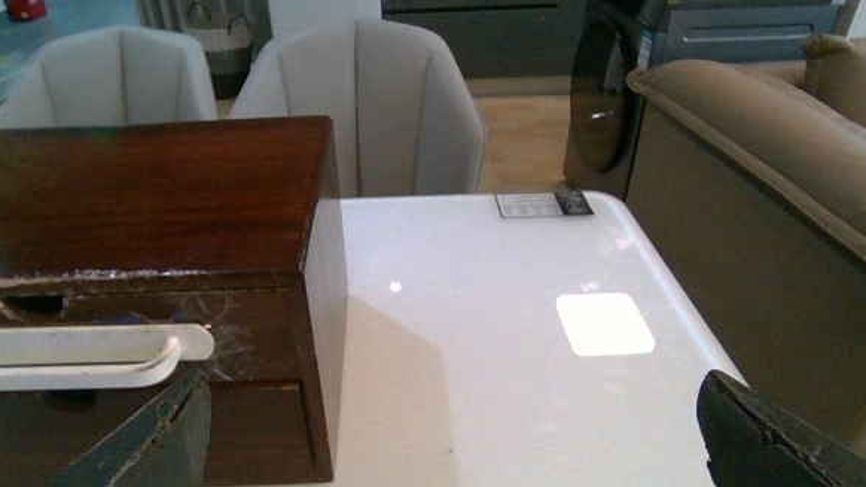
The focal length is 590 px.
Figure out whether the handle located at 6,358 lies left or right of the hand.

left

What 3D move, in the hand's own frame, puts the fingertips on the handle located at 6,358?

left 26.2 cm, down 17.4 cm, forward 21.6 cm

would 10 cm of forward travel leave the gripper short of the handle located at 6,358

yep

